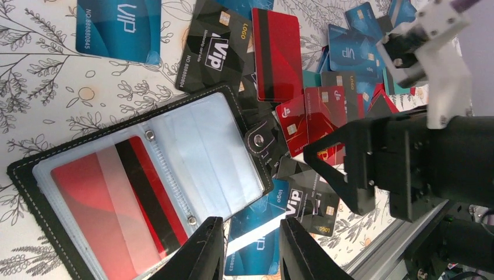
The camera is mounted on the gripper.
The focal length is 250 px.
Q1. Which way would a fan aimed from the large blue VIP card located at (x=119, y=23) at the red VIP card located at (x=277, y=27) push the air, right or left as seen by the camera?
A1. right

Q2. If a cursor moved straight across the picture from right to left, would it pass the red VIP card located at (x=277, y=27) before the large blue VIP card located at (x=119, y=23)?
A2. yes

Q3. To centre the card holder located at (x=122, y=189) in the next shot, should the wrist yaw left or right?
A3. left

